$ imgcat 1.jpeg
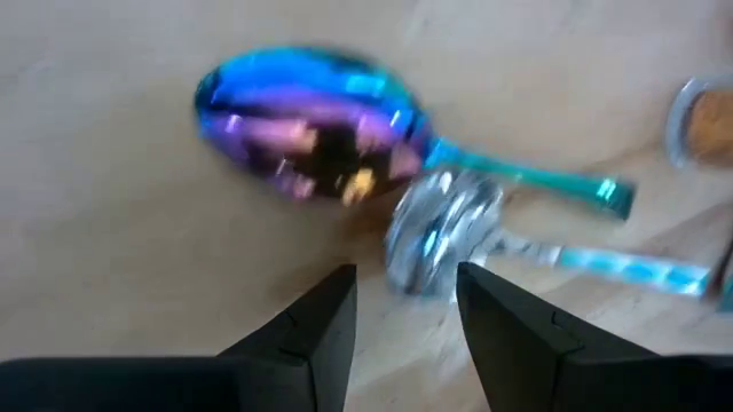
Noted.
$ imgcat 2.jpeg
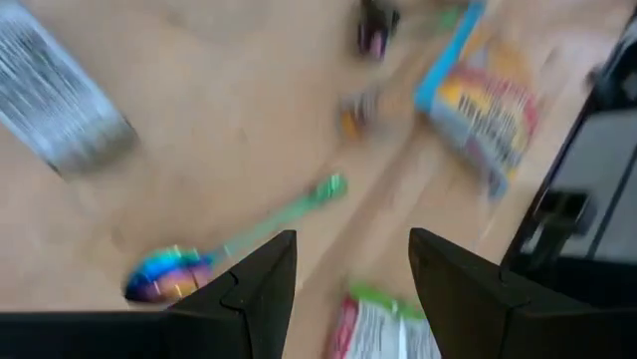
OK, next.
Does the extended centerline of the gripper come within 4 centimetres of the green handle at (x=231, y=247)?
No.
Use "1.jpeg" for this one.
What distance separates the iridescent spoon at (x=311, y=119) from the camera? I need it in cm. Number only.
8.2
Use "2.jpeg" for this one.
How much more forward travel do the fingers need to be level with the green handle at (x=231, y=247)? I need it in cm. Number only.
10.4
